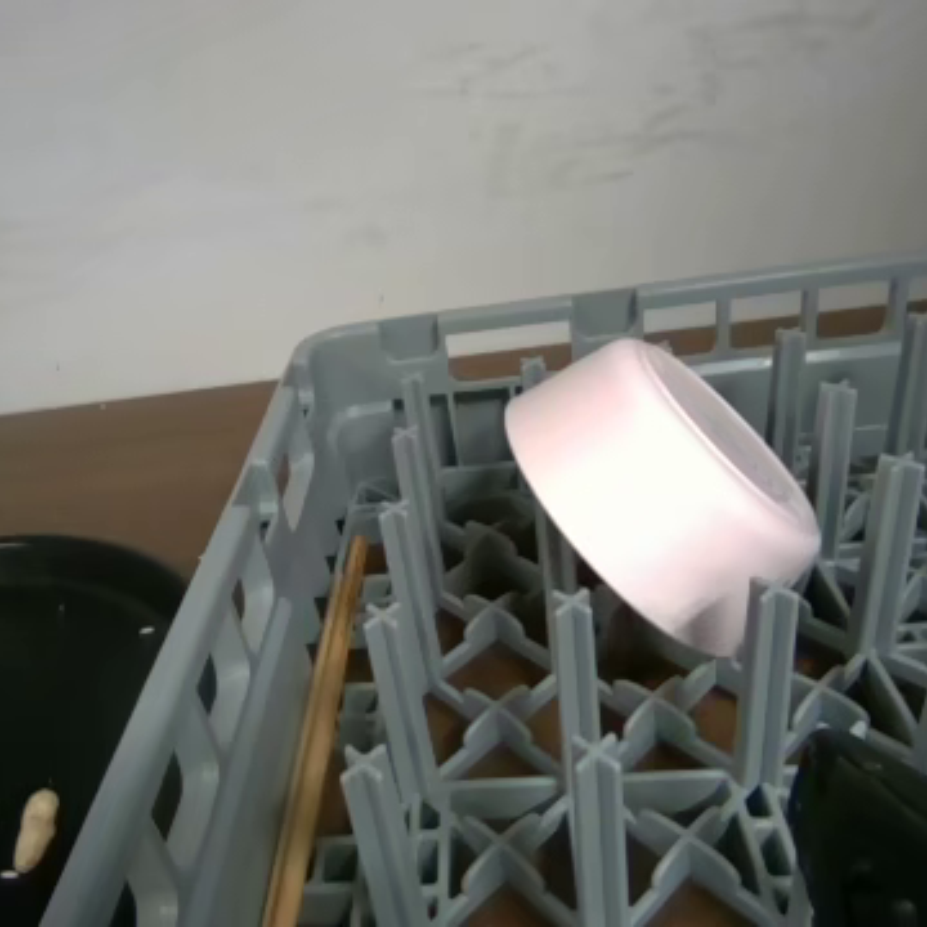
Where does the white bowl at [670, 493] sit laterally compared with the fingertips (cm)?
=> 8.8 centimetres right
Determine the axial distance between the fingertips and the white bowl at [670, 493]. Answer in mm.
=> 157 millimetres
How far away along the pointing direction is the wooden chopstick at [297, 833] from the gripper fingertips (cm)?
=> 11.4 centimetres
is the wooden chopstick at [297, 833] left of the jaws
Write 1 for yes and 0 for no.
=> 1
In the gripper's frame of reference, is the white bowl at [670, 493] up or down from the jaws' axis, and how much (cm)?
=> 4.4 centimetres down
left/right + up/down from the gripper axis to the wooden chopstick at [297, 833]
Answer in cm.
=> 2.6 centimetres left, then 13.9 centimetres down
